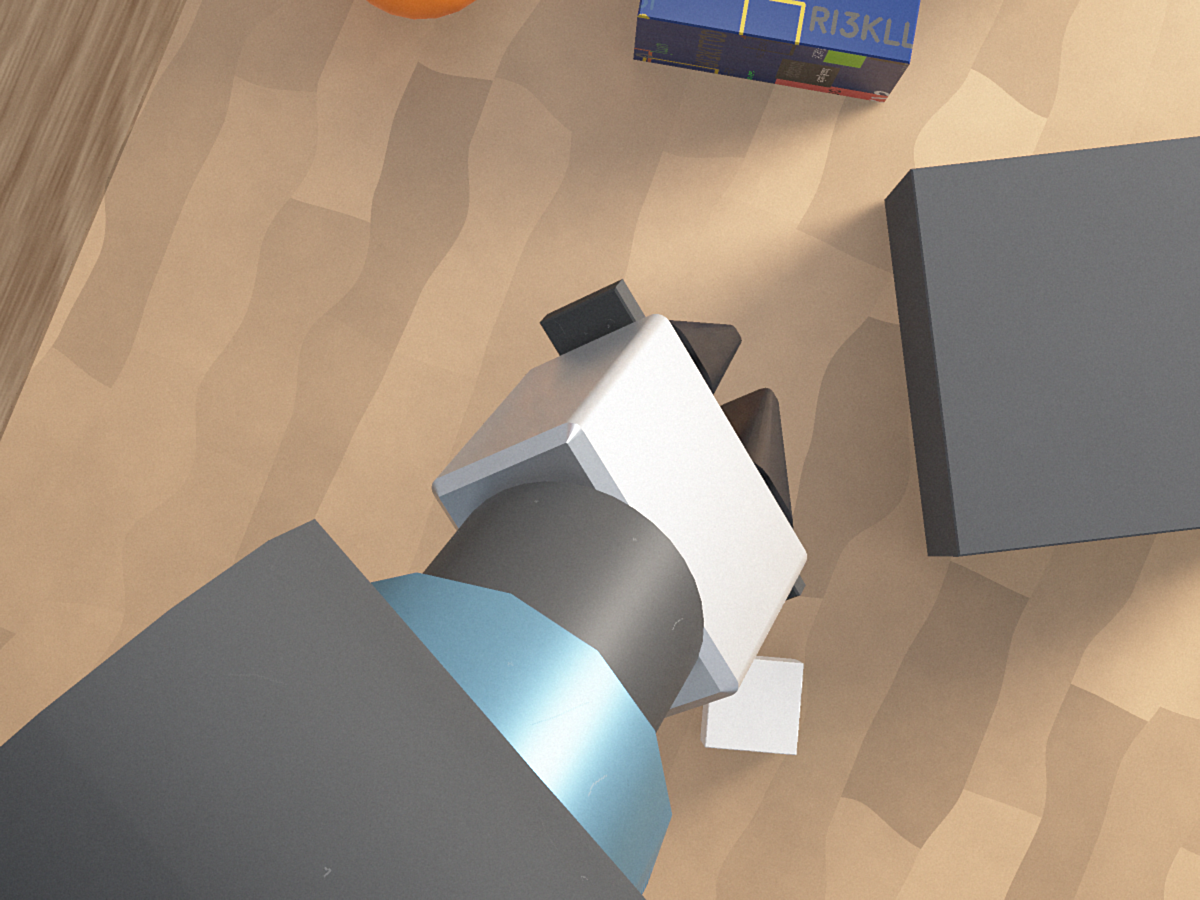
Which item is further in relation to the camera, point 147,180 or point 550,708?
point 147,180

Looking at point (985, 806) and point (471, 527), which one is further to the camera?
point (985, 806)

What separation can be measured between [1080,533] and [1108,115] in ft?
0.635

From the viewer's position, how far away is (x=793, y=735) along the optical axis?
86.1cm

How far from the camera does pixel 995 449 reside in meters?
0.828

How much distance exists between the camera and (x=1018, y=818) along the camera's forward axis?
0.896 metres

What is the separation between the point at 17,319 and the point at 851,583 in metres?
1.096

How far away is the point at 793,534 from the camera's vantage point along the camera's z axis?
513 mm

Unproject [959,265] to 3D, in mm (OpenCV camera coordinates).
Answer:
(138, -71, 831)

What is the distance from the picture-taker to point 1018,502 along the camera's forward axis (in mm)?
827

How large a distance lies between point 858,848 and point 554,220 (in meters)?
0.289

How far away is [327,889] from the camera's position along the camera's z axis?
31.4 cm

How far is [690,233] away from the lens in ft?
2.975

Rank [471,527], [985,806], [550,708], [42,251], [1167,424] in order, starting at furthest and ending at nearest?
[42,251] > [985,806] > [1167,424] > [471,527] > [550,708]

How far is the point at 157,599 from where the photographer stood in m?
0.898

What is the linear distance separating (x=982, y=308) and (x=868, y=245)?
0.090 m

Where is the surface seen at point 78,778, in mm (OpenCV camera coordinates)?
(-74, 47, 308)
